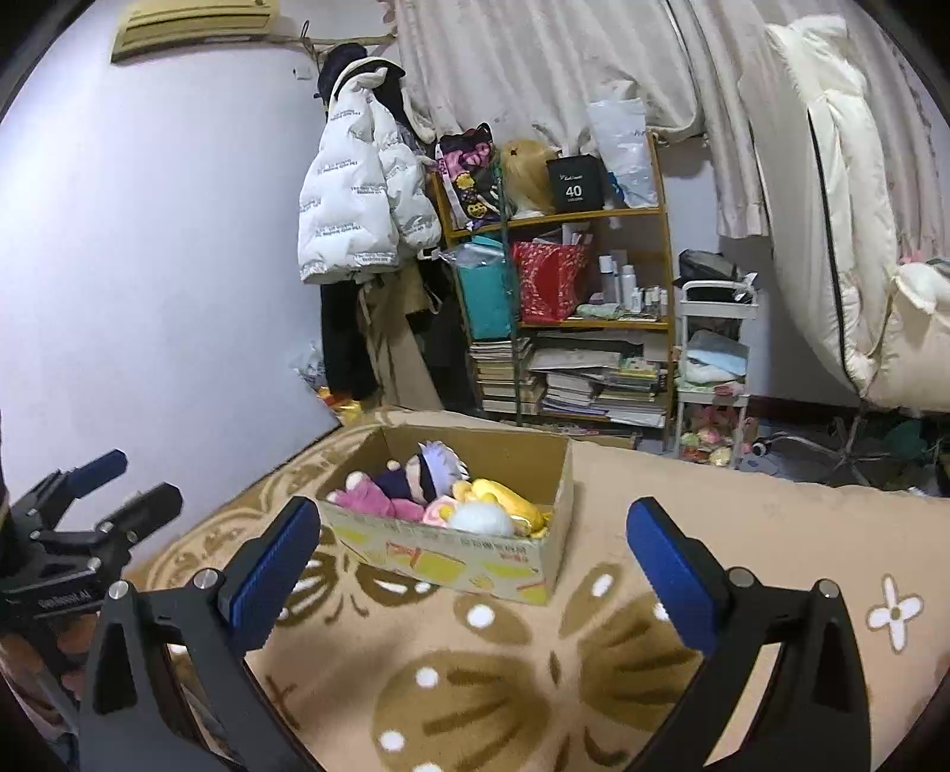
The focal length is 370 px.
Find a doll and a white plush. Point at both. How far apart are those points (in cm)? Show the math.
Doll: at (416, 475), depth ≈ 40.8 cm
White plush: at (478, 517), depth ≈ 30.0 cm
Offset in the image plane ≈ 7.0 cm
Depth offset = 40.8 − 30.0 = 10.8 cm
Straight-line distance = √(offset in the image plane² + depth offset²) = √(7.0² + 10.8²) = 12.9 cm
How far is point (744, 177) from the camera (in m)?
0.64
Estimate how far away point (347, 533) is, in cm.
36.1
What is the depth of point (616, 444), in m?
1.14
